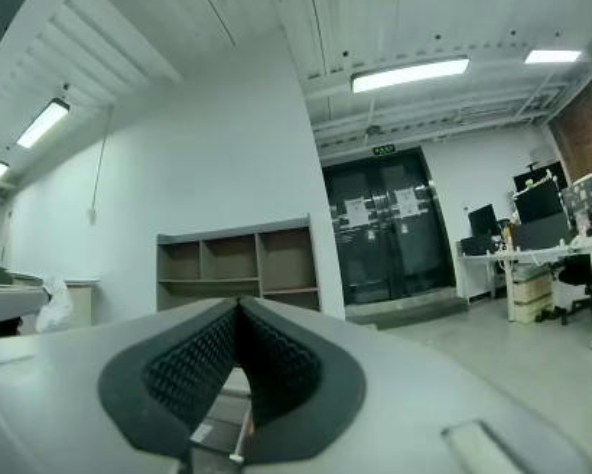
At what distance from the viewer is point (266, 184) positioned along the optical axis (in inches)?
45.67

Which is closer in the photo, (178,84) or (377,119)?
(178,84)

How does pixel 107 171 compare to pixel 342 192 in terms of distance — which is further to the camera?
pixel 342 192

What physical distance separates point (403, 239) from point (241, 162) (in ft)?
10.38

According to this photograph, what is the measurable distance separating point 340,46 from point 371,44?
12.63 inches

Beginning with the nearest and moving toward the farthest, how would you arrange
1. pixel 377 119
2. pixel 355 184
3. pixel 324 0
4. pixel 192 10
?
pixel 192 10
pixel 324 0
pixel 377 119
pixel 355 184

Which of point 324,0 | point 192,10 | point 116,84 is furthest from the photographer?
point 116,84

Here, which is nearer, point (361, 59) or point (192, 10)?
point (192, 10)

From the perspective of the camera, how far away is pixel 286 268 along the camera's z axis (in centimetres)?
109.3

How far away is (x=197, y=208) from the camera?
1.21 meters

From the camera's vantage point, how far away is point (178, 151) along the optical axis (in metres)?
1.29

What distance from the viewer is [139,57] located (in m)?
1.14

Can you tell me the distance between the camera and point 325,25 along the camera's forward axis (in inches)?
52.21

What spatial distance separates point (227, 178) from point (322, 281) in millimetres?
770

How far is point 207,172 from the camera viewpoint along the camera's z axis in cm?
122.9

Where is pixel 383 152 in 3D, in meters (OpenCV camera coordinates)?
(1.286, -1.149, 2.972)

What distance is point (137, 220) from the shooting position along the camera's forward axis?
1.28m

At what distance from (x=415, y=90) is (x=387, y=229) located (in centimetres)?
208.6

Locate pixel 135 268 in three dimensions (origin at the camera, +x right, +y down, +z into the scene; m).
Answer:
(-1.075, 0.258, 1.249)

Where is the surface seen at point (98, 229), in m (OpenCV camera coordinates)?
(-1.603, 0.003, 1.353)

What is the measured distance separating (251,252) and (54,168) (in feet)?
9.88

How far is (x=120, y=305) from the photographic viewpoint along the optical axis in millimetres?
1237

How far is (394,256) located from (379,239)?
374 millimetres
